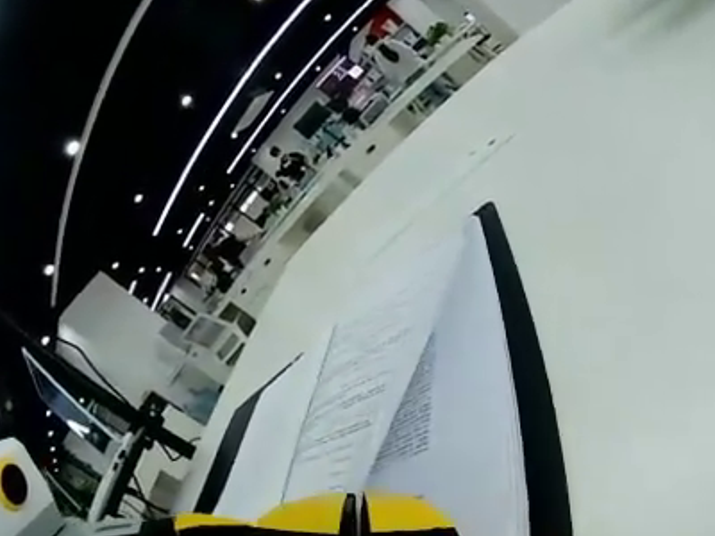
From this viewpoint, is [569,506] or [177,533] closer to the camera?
[569,506]

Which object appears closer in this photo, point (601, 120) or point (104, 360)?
point (601, 120)

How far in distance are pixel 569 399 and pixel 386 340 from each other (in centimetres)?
16.4

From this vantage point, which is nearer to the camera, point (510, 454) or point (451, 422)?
point (510, 454)

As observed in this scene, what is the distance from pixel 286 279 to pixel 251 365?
1.190ft

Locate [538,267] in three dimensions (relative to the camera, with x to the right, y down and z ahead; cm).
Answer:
(10.7, -0.4, 20.6)

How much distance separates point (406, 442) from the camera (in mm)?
179

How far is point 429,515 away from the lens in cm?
8.2

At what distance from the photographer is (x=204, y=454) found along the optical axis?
0.55 metres

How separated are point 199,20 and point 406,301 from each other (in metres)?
4.48

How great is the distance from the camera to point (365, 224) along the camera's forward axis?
0.66m

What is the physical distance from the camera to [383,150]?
2304 millimetres

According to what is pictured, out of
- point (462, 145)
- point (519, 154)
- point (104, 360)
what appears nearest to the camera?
point (519, 154)

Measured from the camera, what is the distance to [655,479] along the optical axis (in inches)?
3.07

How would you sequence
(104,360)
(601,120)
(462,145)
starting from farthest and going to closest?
(104,360) > (462,145) > (601,120)

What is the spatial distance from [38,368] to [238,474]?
44.8cm

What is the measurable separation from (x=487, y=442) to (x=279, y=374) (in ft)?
1.28

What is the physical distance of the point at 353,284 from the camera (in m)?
0.48

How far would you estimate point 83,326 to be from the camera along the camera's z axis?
3800 mm

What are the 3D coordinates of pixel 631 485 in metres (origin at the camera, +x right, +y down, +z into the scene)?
(0.092, 0.066, 0.084)

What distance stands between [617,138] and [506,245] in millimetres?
122

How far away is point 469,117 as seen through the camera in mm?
599

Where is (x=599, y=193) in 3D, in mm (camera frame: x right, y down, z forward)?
(150, -52, 199)
